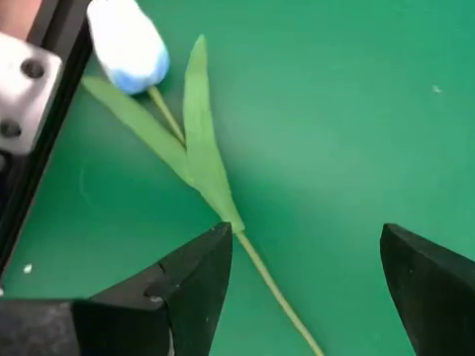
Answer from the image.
### For a straight-on approach to the stem at x=251, y=252, what lateral and vertical repositioning does the gripper need first?
0.8 inches left and 2.6 inches down should do it.

### Before approaching the green leaf at x=133, y=115, how far must I move horizontally and vertically to be lined up?
The offset is 3.8 inches left and 1.0 inches up.

### how far ahead along the gripper direction is the stem at x=251, y=252
3.8 inches in the pointing direction.

### By how much should the gripper move forward to bring its tips level with the green leaf at x=133, y=115?
Something like 4.4 inches.

